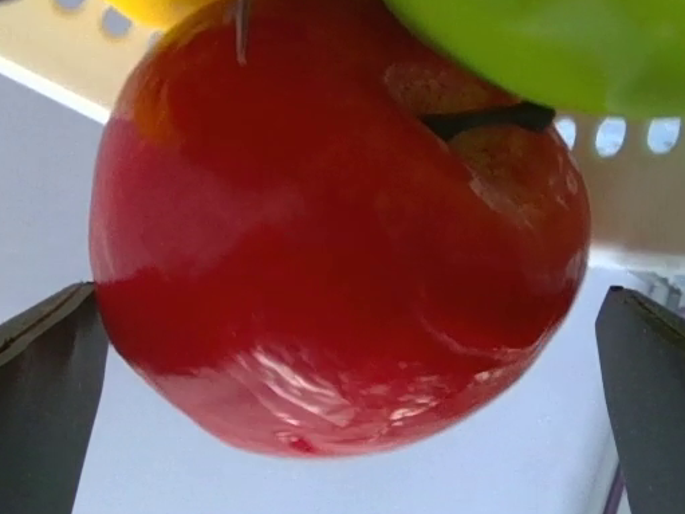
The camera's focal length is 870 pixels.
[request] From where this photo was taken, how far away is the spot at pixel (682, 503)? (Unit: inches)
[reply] Roughly 4.3 in.
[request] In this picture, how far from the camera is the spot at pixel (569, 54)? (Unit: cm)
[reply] Roughly 9.7 cm.
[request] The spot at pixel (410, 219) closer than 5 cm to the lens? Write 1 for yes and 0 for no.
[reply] 0
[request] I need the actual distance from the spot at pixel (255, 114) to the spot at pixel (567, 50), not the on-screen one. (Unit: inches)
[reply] Roughly 1.5 in.
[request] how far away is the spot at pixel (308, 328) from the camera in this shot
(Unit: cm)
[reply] Roughly 11.0 cm.
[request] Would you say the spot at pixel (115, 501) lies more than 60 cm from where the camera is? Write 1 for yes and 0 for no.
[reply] 0
